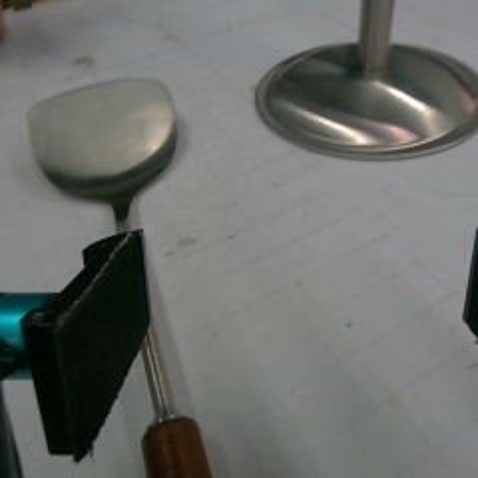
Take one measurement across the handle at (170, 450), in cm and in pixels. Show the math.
Actual size ≈ 1.7 cm
Edge pixels: (143, 455), (202, 445)
Size in the image = sqrt((202 - 143)^2 + (455 - 445)^2) = 60 px
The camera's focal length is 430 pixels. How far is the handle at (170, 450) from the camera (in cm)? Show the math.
Depth = focal length * actual size / size in the image = 430 * 1.7 / 60 = 12.2 cm
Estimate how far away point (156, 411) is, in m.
0.144
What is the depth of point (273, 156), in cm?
24.5
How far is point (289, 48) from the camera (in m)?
0.339
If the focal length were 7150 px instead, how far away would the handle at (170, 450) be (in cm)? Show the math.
Depth = focal length * actual size / size in the image = 7150 * 1.7 / 60 = 202.6 cm
